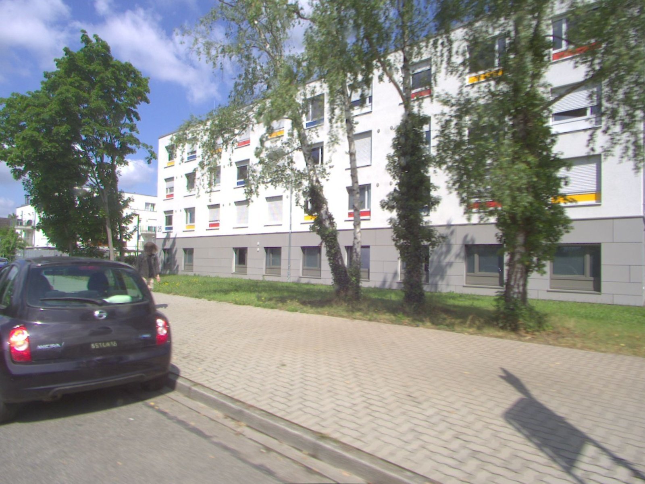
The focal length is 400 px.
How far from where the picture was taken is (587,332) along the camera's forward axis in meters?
7.92

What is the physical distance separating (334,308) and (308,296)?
124 inches

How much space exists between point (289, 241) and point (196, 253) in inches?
421

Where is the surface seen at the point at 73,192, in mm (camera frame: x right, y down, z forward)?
(-16987, -3226, 27056)

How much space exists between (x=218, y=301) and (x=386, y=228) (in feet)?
35.7

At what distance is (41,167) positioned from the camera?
23249mm

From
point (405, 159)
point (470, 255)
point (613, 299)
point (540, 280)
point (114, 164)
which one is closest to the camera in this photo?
point (405, 159)

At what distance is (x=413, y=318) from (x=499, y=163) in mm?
3627

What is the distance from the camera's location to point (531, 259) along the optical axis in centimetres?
848

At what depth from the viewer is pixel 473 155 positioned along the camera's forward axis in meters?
7.34

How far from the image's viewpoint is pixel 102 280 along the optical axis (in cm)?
505

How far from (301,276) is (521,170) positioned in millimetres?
18947

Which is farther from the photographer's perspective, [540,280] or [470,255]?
[470,255]

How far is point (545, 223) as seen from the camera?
7214mm

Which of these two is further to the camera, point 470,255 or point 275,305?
point 470,255

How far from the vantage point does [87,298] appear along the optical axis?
424 centimetres

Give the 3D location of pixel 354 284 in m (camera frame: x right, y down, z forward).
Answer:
(0.94, 1.19, 11.61)

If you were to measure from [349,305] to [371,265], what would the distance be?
10.2 m

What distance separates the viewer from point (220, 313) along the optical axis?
9.80 meters

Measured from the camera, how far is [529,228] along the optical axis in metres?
7.38

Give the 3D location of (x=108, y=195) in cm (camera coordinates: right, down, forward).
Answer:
(-1286, -268, 2388)

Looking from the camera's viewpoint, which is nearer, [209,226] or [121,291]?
[121,291]

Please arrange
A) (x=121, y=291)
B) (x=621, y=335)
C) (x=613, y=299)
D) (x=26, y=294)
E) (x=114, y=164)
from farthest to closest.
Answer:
1. (x=114, y=164)
2. (x=613, y=299)
3. (x=621, y=335)
4. (x=121, y=291)
5. (x=26, y=294)
